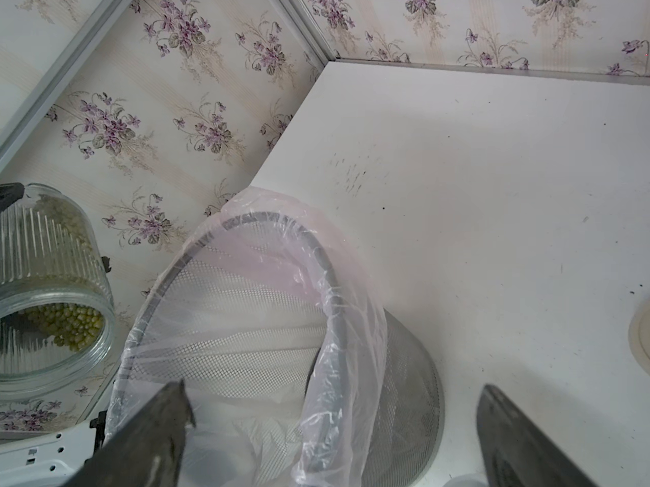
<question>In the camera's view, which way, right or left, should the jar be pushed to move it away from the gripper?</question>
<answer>Left.</answer>
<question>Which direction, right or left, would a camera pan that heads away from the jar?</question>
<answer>Right.</answer>
